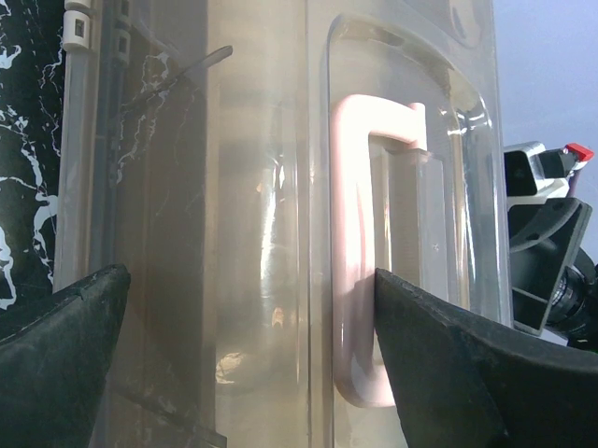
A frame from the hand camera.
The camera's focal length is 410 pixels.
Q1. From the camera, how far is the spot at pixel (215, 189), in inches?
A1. 5 in

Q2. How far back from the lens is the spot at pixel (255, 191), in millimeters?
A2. 134 mm

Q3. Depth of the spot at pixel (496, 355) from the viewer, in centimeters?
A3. 8 cm

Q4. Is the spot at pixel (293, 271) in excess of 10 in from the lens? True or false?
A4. false

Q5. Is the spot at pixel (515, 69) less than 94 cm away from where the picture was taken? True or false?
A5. true

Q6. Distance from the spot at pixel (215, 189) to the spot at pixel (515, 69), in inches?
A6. 29 in

